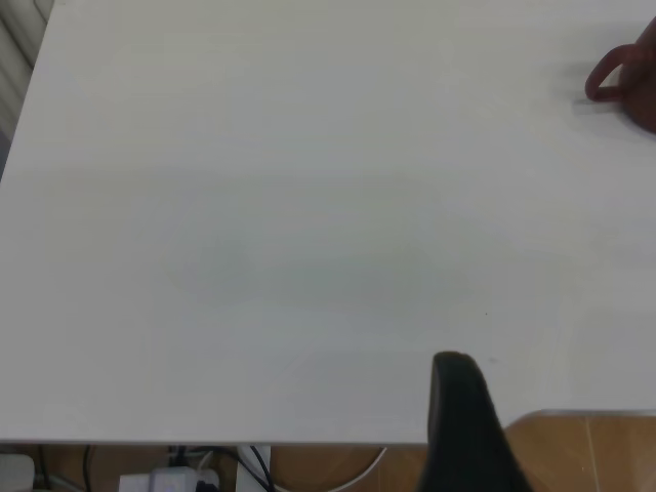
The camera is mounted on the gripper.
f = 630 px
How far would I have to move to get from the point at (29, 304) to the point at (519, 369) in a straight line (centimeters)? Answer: 38.0 centimeters
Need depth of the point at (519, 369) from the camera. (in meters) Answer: 0.466 meters
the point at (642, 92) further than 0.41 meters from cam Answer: yes
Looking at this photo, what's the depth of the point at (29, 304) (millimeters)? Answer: 498 millimeters
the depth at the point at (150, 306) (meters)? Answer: 0.495 meters
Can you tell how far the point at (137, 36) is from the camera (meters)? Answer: 0.615 meters
